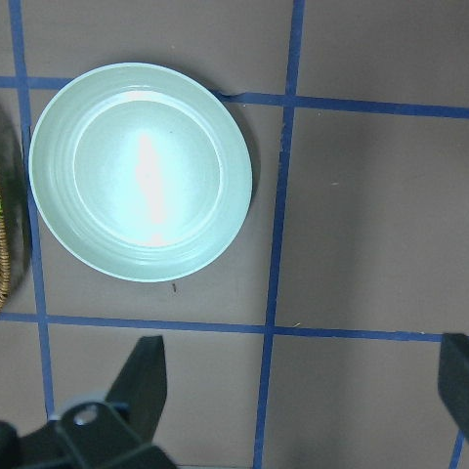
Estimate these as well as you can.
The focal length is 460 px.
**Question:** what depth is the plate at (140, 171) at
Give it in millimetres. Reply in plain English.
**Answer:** From where the picture was taken, the plate at (140, 171) is about 423mm away.

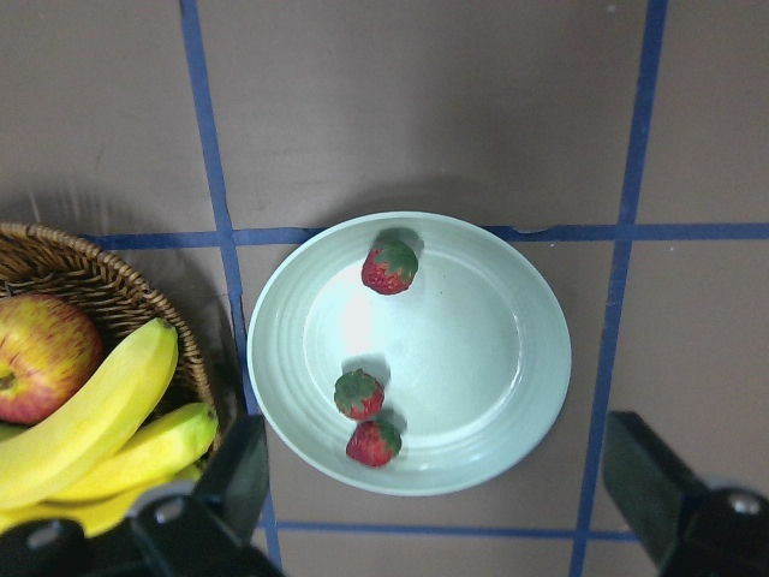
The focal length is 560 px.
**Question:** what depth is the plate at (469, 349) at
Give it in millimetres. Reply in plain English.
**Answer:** From where the picture was taken, the plate at (469, 349) is about 355mm away.

